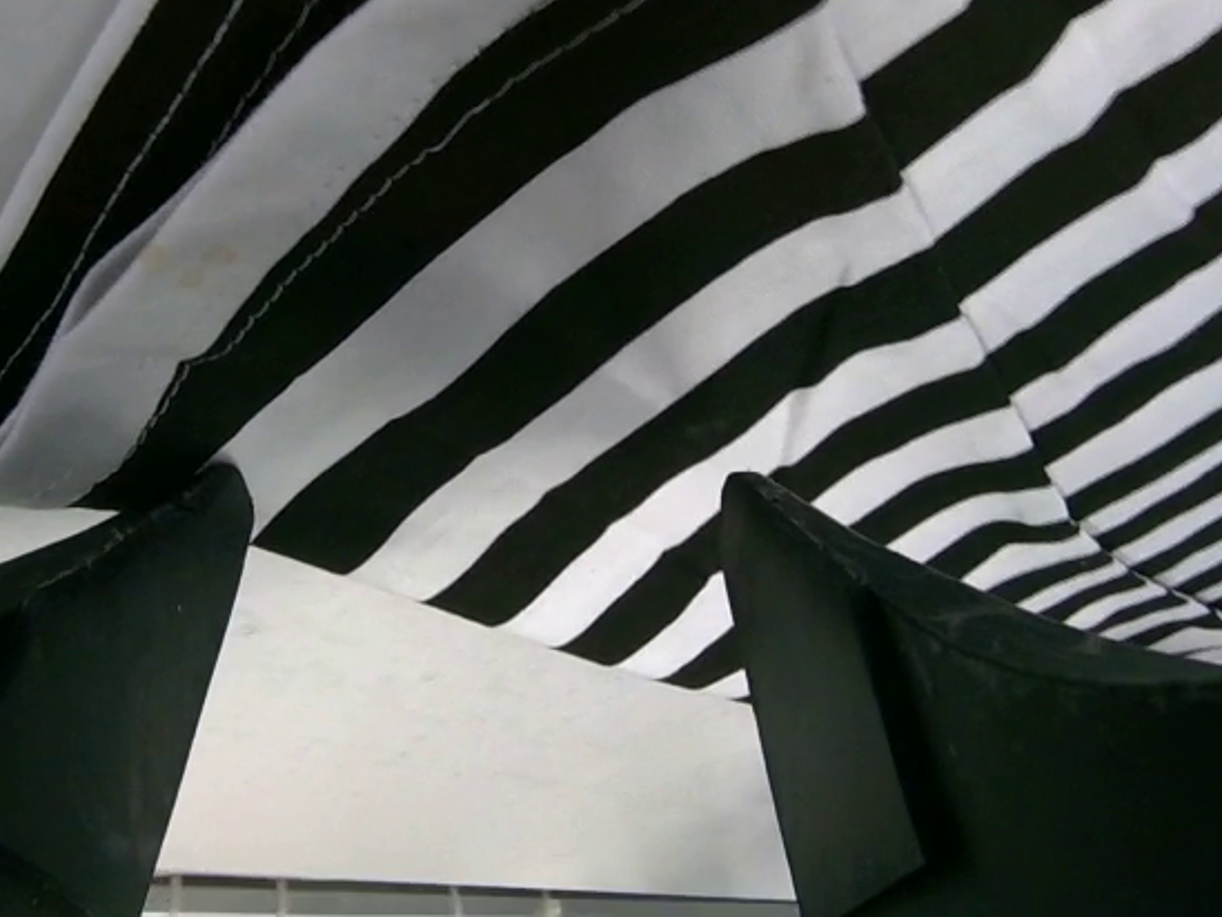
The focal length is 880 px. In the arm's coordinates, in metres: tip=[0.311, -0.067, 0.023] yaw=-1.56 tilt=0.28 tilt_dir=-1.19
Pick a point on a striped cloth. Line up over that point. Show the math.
Striped cloth: pixel (497, 199)
Where the gripper would land: (461, 437)
Gap right in the image ≈ 0.008 m
Gap up in the image ≈ 0.048 m
Image right, in the arm's axes = (cos(yaw), sin(yaw)) = (cos(-1.56), sin(-1.56)) = (0.011, -1.000)
Image up, in the arm's axes = (-sin(yaw), cos(yaw)) = (1.000, 0.011)
Move = gap right · image right + gap up · image up = 0.008 · (0.011, -1.000) + 0.048 · (1.000, 0.011) = (0.048, -0.007) m
Goal = tip + move = (0.311, -0.067) + (0.048, -0.007) = (0.359, -0.074) m
Length of the move = √(0.048² + (-0.007)²) = 0.049 m
Lined up to begin with (within 0.02 m)? 0.049 ≥ 0.02, so no
